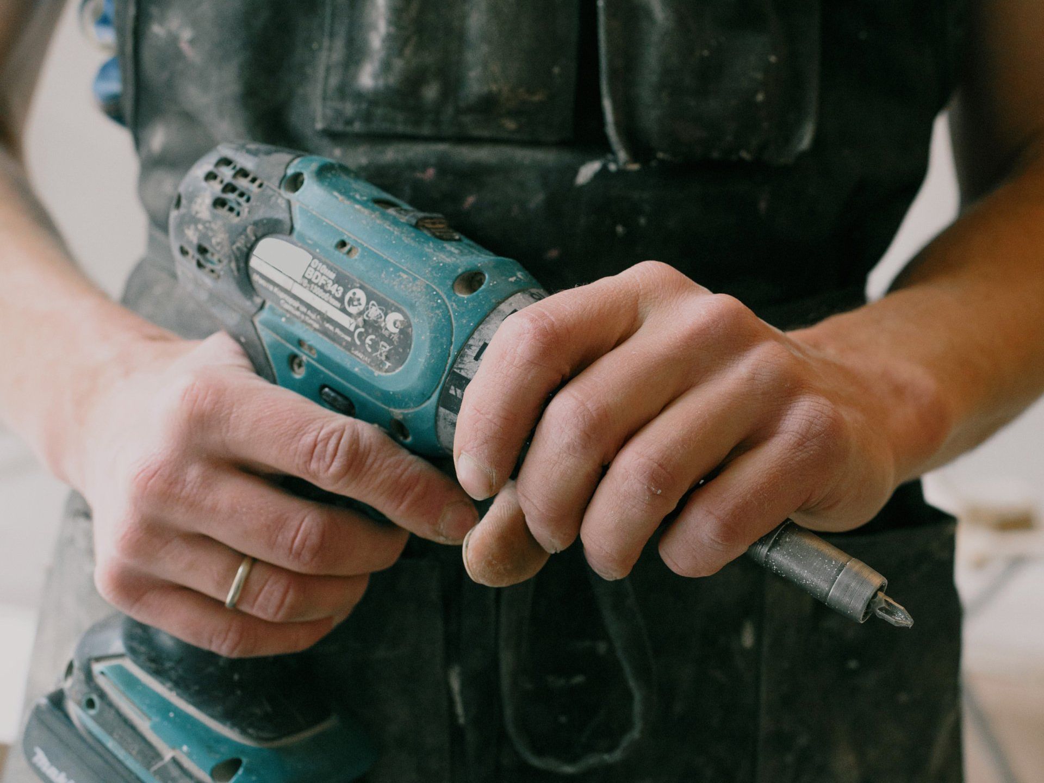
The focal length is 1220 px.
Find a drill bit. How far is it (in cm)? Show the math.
Pixel: (828, 574)
Opposite edges: (761, 536), (912, 622)
Size in the image = √((912 - 761)² + (622 - 536)²) = 174 px
Real size ≈ 5.0 cm
Depth = focal length · real size / size in the image = 1220 · 5.0 / 174 = 35.1 cm
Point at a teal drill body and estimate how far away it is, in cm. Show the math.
Pixel: (342, 286)
Opposite edges: (182, 186), (474, 367)
Size in the image = √((474 - 182)² + (367 - 186)²) = 344 px
Real size ≈ 12.1 cm
Depth = focal length · real size / size in the image = 1220 · 12.1 / 344 = 42.9 cm
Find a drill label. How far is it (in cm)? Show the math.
Pixel: (333, 304)
Opposite edges: (254, 252), (408, 354)
Size in the image = √((408 - 254)² + (354 - 252)²) = 185 px
Real size ≈ 6.5 cm
Depth = focal length · real size / size in the image = 1220 · 6.5 / 185 = 42.9 cm
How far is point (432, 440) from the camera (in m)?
0.41
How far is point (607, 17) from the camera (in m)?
0.46
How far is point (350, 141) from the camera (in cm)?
47.9
